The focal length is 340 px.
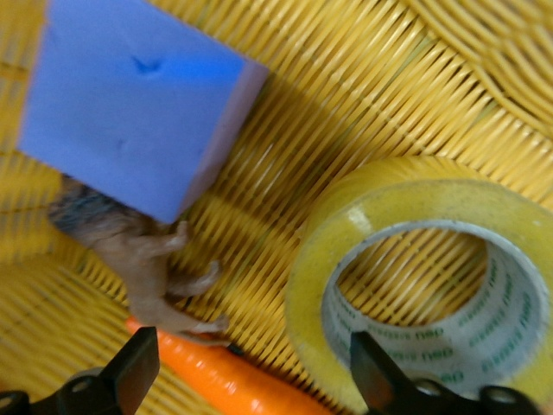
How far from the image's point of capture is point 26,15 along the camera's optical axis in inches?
4.96

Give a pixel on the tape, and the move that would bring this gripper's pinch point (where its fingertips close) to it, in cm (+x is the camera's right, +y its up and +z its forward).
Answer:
(423, 285), offset (8.5, 2.0, 0.7)

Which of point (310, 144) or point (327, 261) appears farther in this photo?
point (310, 144)

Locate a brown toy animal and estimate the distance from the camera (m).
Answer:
(147, 251), 0.161 m

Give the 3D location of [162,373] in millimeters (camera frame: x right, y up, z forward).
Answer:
(-68, -96, 194)

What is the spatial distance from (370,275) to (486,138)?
0.08 meters

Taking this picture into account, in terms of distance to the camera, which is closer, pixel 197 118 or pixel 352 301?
pixel 197 118

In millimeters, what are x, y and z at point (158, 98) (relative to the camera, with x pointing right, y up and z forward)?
(-37, 34, 103)

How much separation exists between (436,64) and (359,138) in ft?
0.14

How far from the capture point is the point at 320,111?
0.504 ft

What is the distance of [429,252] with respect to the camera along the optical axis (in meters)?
0.17

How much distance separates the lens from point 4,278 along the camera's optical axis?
0.18 meters

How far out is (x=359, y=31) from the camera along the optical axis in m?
0.14

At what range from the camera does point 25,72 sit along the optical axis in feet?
0.45

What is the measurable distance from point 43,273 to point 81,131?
5.01 inches

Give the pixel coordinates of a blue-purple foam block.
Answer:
[130,104]

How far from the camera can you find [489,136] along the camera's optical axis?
145mm

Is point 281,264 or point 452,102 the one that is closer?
point 452,102

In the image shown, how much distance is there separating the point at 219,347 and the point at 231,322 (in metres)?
0.01

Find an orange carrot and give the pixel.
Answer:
(225, 376)

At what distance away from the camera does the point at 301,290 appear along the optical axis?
12.6cm
